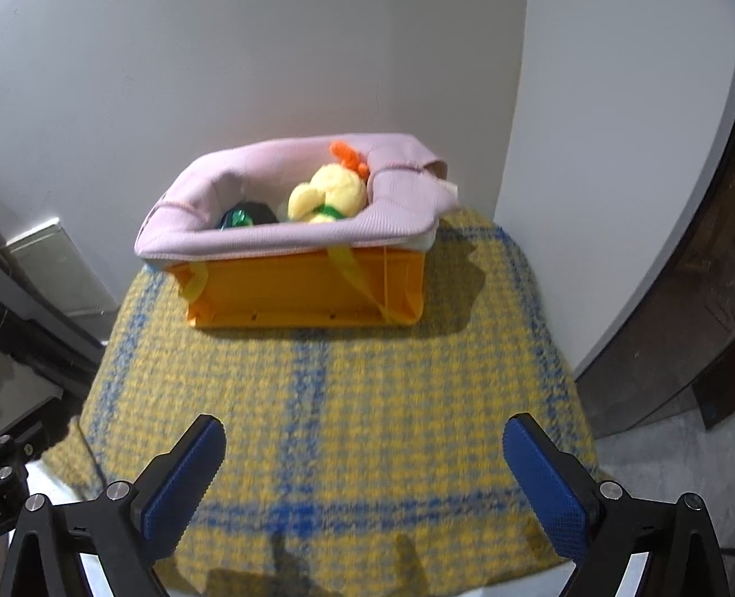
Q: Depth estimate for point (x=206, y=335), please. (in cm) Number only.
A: 37.9
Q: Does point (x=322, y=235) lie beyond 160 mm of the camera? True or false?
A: true
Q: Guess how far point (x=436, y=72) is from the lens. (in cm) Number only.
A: 39.1
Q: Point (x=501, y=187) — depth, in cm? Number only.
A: 53.4
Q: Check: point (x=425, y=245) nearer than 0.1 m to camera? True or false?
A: false
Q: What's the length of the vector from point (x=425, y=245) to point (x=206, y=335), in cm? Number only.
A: 27.4
